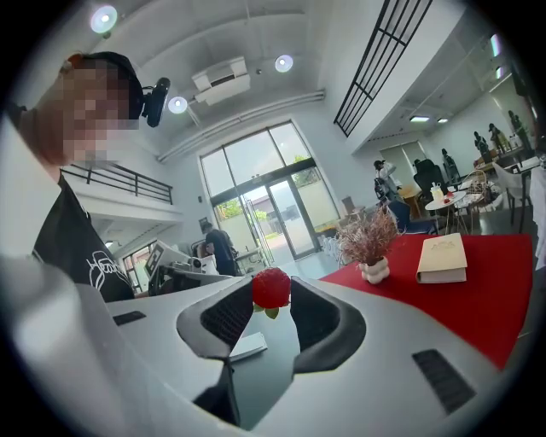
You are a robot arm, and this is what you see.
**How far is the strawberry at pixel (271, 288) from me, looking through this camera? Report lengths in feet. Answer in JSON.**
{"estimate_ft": 0.3}

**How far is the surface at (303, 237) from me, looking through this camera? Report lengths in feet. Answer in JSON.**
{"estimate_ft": 12.1}

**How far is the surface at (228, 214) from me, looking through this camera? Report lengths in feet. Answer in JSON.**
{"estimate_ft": 12.5}

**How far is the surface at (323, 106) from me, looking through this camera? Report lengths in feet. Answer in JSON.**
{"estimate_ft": 12.3}

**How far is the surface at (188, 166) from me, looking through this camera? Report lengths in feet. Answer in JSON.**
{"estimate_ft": 12.3}

